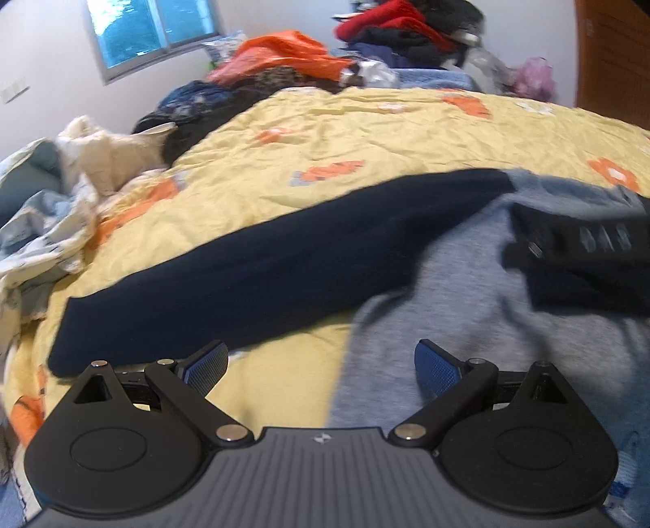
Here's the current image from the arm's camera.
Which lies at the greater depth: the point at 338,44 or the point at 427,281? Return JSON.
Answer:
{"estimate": "point at 338,44"}
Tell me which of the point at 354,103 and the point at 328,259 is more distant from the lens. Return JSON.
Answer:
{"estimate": "point at 354,103"}
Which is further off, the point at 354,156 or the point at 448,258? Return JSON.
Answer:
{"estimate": "point at 354,156"}
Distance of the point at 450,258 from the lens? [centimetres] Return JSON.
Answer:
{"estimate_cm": 21.4}
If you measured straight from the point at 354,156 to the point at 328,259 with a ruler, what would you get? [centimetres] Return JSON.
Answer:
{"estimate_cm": 20.7}
